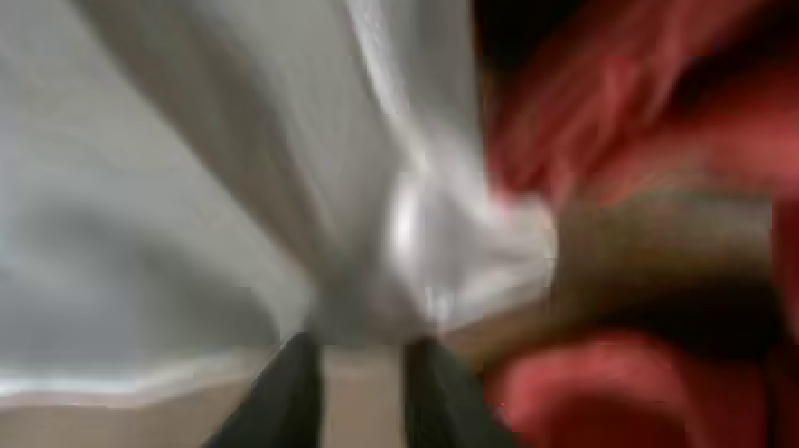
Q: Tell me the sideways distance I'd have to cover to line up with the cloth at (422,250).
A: Right 1.1 cm
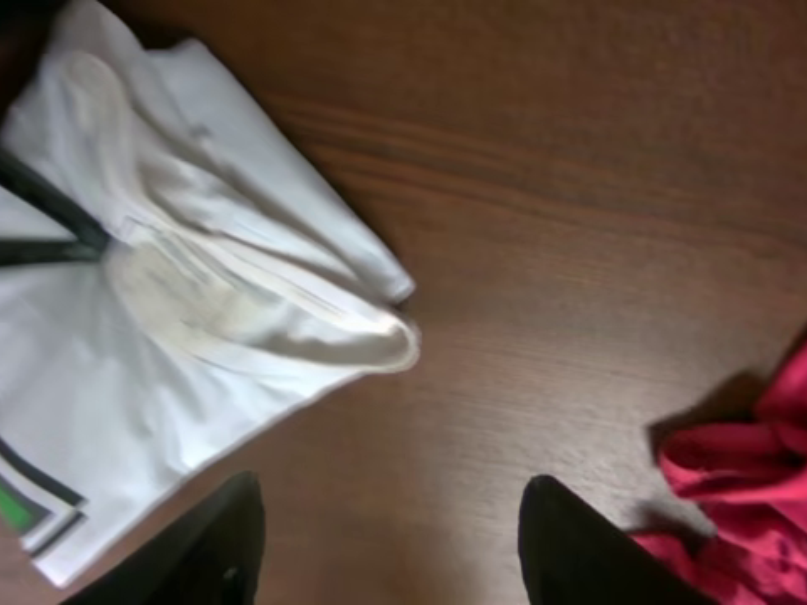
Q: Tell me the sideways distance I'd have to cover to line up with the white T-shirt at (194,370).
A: Left 10.0 cm
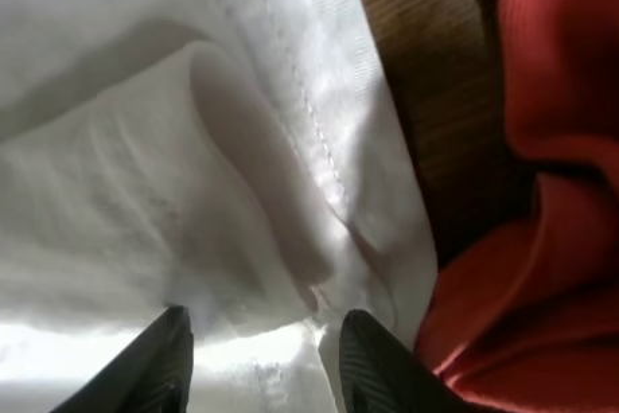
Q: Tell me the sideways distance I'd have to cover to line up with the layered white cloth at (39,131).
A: Left 4.6 cm
